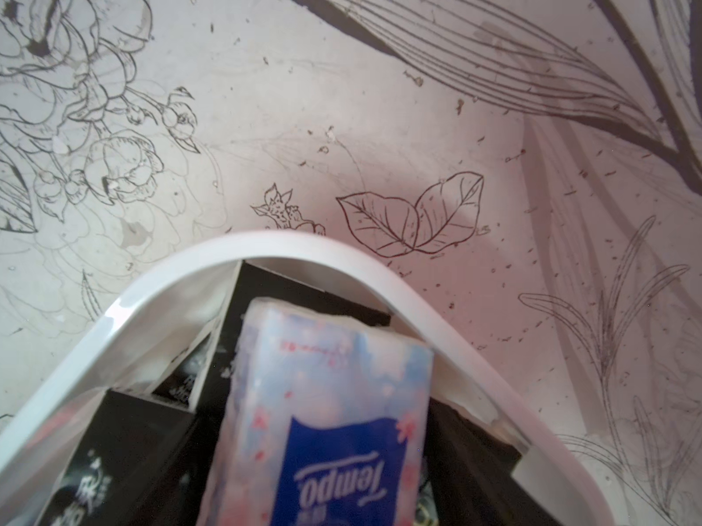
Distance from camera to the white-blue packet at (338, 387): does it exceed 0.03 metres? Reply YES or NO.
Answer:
YES
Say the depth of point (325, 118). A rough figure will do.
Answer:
Around 13 centimetres
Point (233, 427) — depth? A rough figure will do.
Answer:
Around 7 centimetres
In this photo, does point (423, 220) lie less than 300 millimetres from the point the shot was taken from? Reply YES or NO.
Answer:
YES
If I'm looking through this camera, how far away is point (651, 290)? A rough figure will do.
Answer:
Around 16 centimetres
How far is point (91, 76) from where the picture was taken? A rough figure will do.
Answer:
Around 11 centimetres
